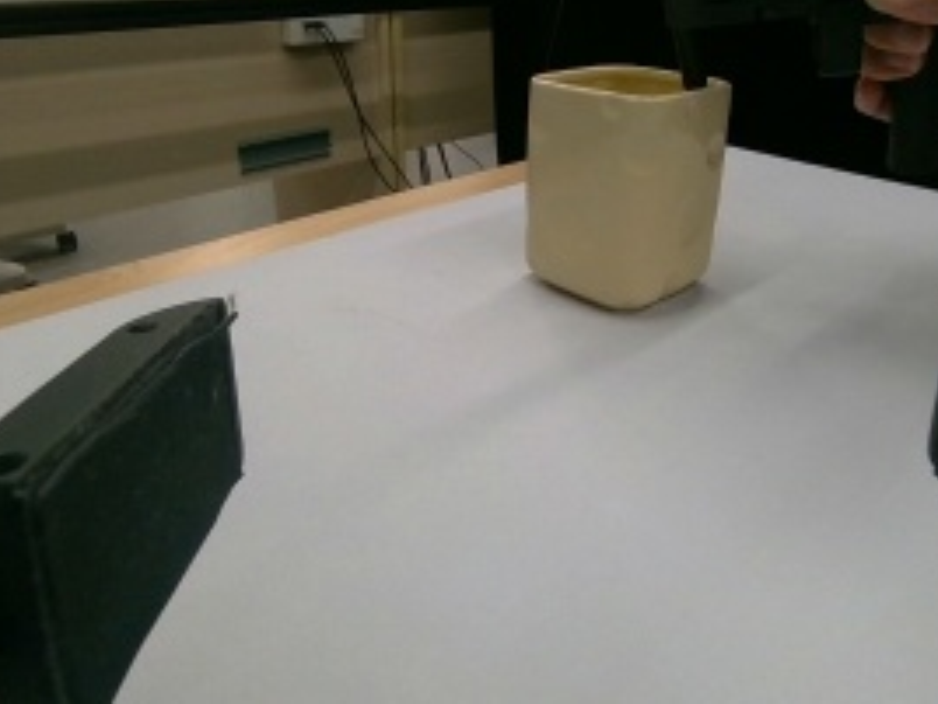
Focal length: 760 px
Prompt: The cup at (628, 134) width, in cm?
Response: About 9.8 cm.

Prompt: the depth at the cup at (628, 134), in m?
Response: About 0.343 m.

